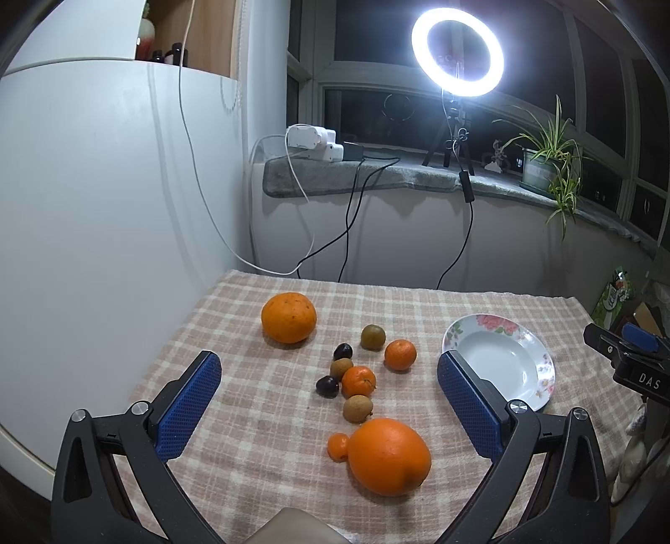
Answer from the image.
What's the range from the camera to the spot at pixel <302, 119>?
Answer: 104.3 centimeters.
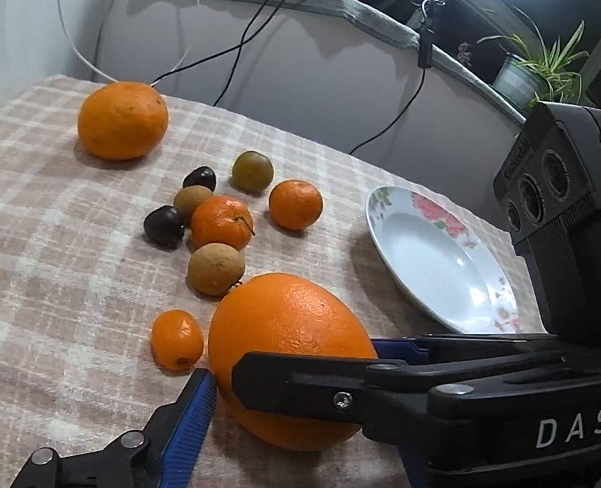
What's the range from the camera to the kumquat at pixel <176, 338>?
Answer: 12.9 centimeters.
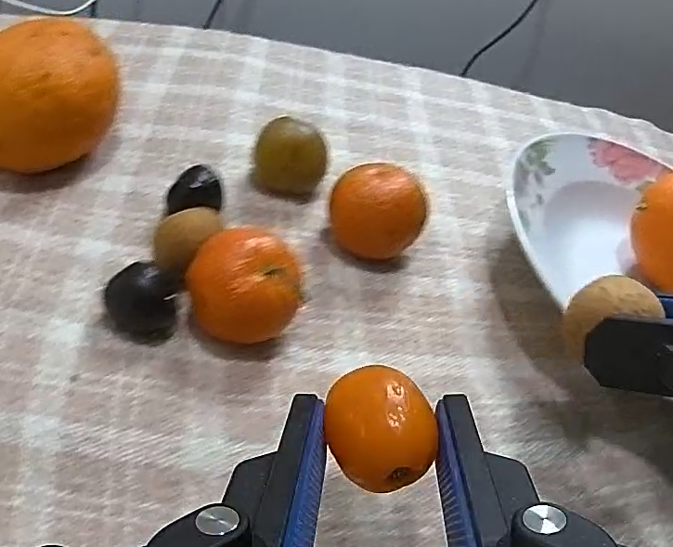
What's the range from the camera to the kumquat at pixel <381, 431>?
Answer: 10.9 centimeters.
